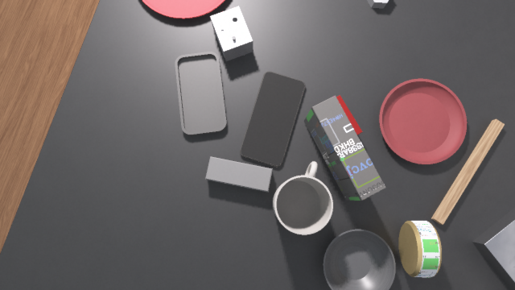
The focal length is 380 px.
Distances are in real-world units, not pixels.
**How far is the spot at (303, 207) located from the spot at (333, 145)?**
140 mm

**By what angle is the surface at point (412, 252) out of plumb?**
0 degrees

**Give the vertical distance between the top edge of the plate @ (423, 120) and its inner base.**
15 mm

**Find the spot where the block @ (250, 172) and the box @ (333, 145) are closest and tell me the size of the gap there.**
89 mm

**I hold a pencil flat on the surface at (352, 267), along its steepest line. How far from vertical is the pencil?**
90 degrees

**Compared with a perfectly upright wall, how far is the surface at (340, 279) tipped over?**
55 degrees

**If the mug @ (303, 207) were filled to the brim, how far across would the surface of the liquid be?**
80 mm

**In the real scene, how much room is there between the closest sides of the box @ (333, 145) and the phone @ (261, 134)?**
14 mm

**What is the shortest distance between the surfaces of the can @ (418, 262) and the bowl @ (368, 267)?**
17 mm

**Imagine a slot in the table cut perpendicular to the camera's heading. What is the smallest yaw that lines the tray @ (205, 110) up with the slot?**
83 degrees

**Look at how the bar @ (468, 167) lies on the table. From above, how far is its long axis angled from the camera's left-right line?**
55 degrees

